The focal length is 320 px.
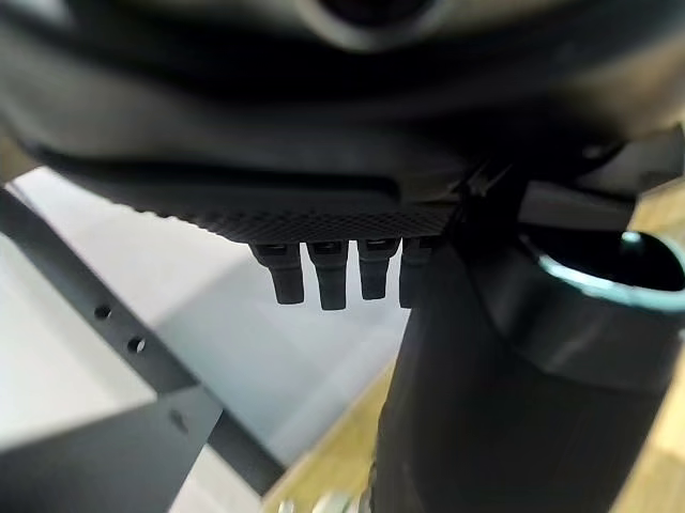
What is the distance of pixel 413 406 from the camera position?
78 millimetres

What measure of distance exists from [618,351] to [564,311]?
11 millimetres

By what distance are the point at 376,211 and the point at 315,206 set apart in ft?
0.04

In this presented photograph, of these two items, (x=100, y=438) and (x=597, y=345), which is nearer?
(x=597, y=345)

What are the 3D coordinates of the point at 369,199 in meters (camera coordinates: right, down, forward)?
(0.003, -0.014, 0.066)

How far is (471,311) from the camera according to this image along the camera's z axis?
0.197 feet

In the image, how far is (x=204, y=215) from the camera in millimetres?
70

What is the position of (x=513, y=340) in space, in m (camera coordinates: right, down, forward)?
(0.026, 0.012, 0.055)

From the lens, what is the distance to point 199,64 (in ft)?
0.14

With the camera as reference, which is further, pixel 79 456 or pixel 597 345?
pixel 79 456

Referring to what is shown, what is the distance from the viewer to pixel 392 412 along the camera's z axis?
89 millimetres

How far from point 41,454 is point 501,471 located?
0.10 metres

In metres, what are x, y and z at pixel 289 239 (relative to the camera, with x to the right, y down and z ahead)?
(-0.019, -0.008, 0.090)

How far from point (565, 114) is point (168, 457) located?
158 mm

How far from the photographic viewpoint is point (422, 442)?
3.03 inches

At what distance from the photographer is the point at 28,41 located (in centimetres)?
3.8

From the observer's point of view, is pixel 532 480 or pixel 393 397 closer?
pixel 532 480

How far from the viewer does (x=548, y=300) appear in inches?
2.03

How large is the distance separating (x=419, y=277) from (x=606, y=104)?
0.279 feet

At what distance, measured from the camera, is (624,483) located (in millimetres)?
64
